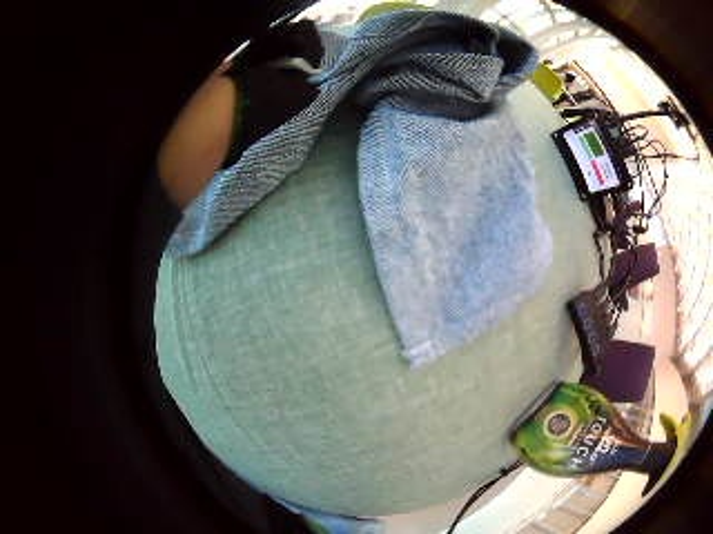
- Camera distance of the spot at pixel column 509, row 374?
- 13.2 cm.
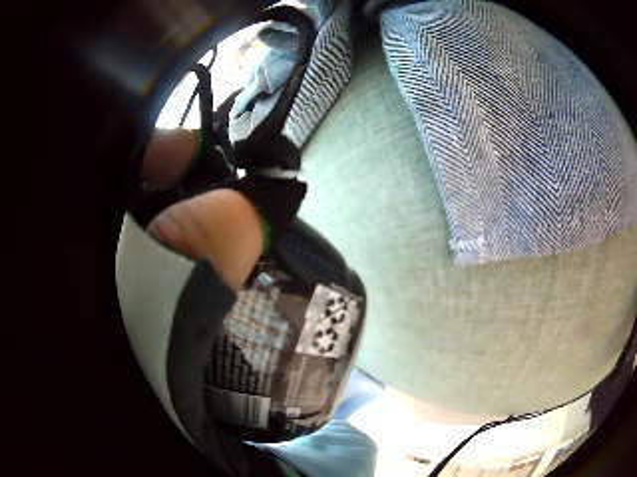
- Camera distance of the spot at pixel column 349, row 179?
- 11.1 cm.
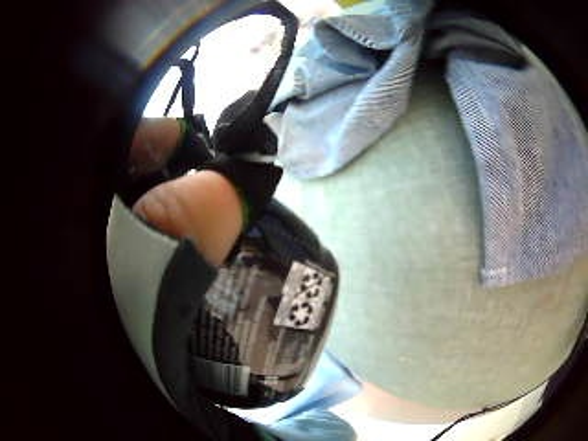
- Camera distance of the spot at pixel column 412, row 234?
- 10.4 cm.
